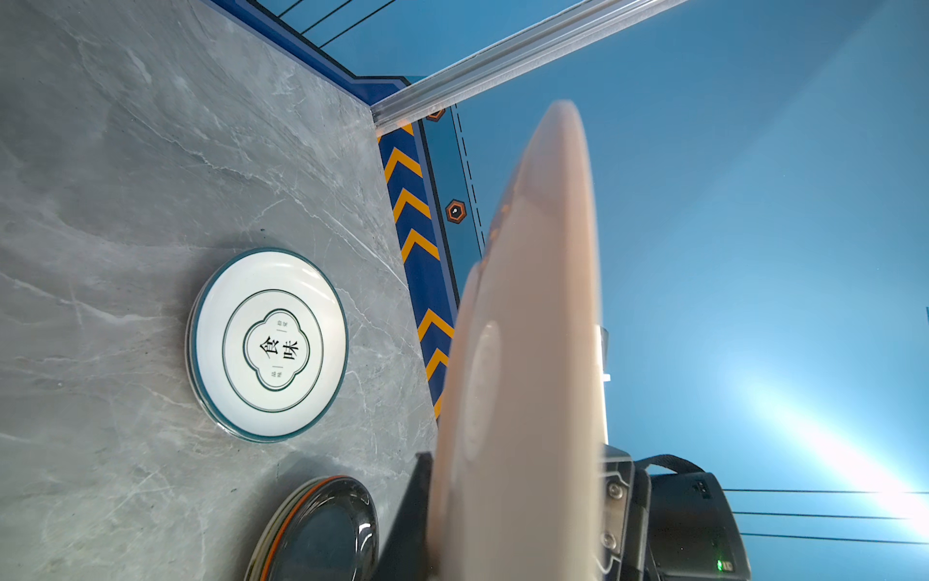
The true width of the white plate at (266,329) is 17.2cm.
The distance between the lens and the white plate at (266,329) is 33.1cm.
